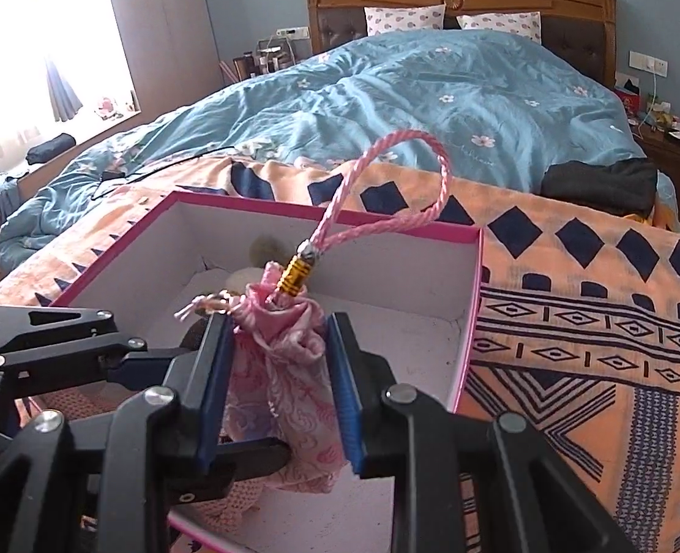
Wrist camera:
The surface at (568, 379) appears at a camera distance of 26.3 centimetres.
The surface at (186, 228) appears at a camera distance of 36.6 centimetres.
The surface at (186, 498) appears at a camera distance of 9.6 centimetres.
The surface at (461, 71) appears at a camera distance of 119.3 centimetres.
